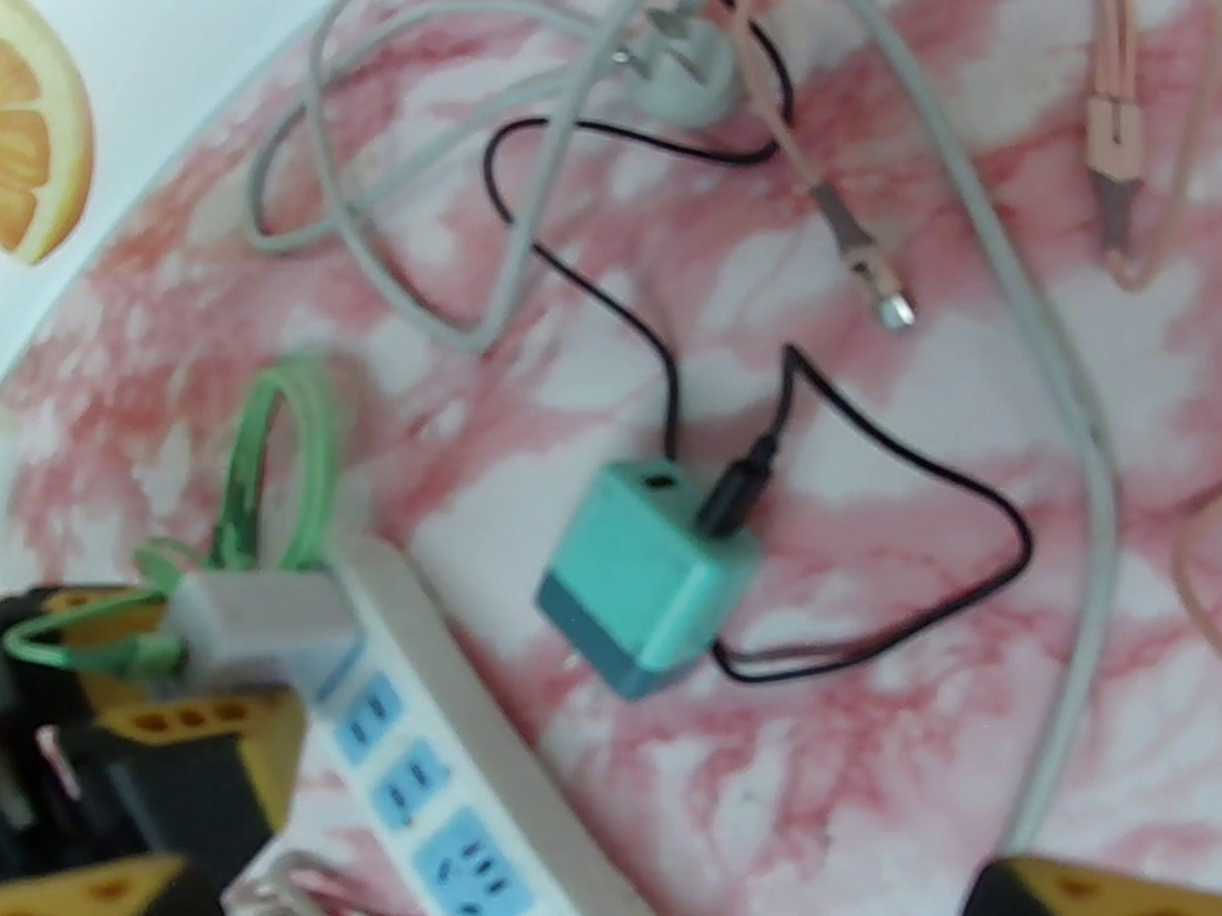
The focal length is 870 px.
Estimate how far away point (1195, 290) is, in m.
0.16
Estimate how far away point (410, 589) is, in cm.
26.4
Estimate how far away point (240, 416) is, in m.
0.33
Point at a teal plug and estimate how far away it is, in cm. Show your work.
Location: (642, 589)
Opposite edges: (573, 647), (698, 515)
Span in pixels = √((698 - 573)² + (647 - 515)²) = 182 px
True span ≈ 4.5 cm
Distance = focal length × true span / span in pixels = 870 × 4.5 / 182 = 21.5 cm
